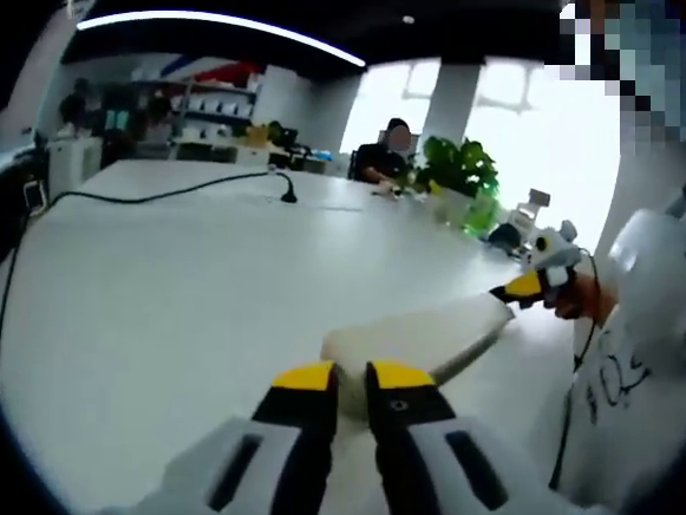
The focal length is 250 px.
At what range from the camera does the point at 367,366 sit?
108 mm

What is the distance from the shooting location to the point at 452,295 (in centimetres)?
30.6

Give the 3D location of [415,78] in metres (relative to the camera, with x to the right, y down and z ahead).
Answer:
(1.001, -2.569, 2.764)

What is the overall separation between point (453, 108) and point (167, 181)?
10.026 ft

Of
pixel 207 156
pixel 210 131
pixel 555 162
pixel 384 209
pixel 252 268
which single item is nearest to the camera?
pixel 252 268

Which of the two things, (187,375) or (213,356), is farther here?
(213,356)

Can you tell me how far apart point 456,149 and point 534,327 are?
81.4cm

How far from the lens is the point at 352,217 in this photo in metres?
0.544

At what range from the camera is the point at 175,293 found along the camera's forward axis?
0.562 ft

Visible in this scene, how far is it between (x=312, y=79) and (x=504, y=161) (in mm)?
4409

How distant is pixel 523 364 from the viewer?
0.190 m

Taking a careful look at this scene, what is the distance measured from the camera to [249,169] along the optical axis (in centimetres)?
86.2

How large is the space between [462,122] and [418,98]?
0.834 meters

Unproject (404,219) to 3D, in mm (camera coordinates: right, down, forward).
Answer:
(176, -111, 692)

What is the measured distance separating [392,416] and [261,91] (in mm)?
5349

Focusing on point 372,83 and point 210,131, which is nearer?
point 210,131

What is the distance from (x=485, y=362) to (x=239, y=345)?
21.0 centimetres

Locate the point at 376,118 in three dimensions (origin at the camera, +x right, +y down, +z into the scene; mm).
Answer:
(497, -2173, 3424)

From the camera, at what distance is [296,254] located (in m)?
0.302

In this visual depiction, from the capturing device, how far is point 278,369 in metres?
0.142

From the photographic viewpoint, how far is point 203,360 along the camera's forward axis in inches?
5.00

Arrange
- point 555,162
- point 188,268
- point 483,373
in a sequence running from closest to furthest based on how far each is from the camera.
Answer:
point 483,373, point 188,268, point 555,162
